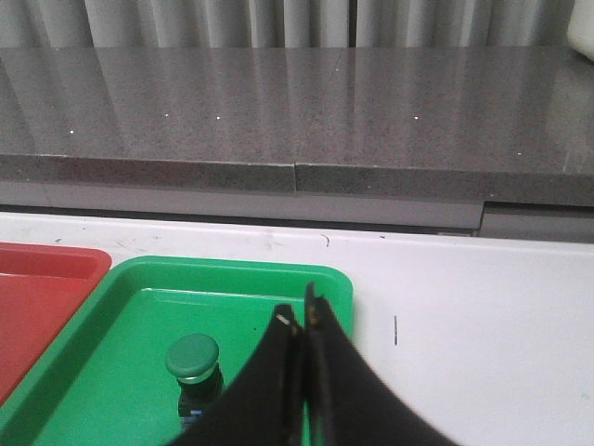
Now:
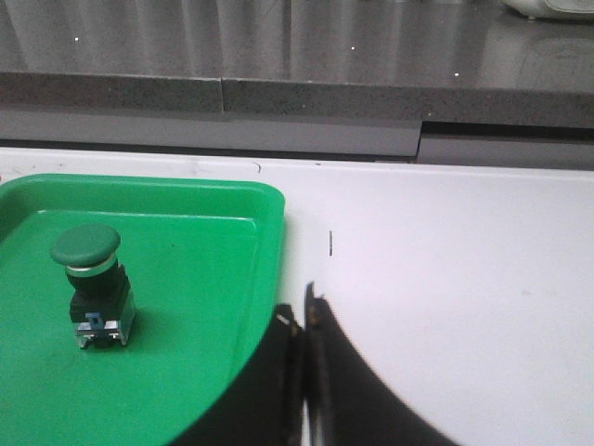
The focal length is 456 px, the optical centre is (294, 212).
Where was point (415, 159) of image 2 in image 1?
[478, 232]
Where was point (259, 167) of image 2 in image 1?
[327, 240]
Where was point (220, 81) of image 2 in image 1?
[293, 166]
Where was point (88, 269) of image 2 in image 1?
[194, 378]
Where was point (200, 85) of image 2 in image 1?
[275, 169]
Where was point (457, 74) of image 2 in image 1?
[519, 154]
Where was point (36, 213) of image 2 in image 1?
[141, 290]
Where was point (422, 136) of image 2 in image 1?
[485, 210]
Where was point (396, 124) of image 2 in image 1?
[459, 201]
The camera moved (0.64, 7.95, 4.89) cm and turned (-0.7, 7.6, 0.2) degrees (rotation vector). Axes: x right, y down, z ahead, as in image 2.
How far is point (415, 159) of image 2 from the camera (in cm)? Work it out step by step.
Match in image 1: (478, 232)
Lens distortion: small
With the camera's turn undone = (478, 232) rotated by (0.7, -7.6, -0.2) degrees = (411, 225)
Parallax in y = 225 - 159 = 66 px
Pixels from centre = 225 - 212 = 13 px
Depth = (focal length · move down - pixels from centre · move ahead) / parallax = (456 · 7.95 - 13 · 4.89) / 66 = (3625.2 - 63.57) / 66 = 3561.63 / 66 = 54.0 cm
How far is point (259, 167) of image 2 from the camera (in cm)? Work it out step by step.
Match in image 1: (327, 240)
Lens distortion: small
With the camera's turn undone = (327, 240) rotated by (0.7, -7.6, -0.2) degrees = (267, 234)
Parallax in y = 234 - 167 = 67 px
Pixels from centre = 234 - 212 = 22 px
Depth = (focal length · move down - pixels from centre · move ahead) / parallax = (456 · 7.95 - 22 · 4.89) / 67 = (3625.2 - 107.58) / 67 = 3517.62 / 67 = 52.5 cm
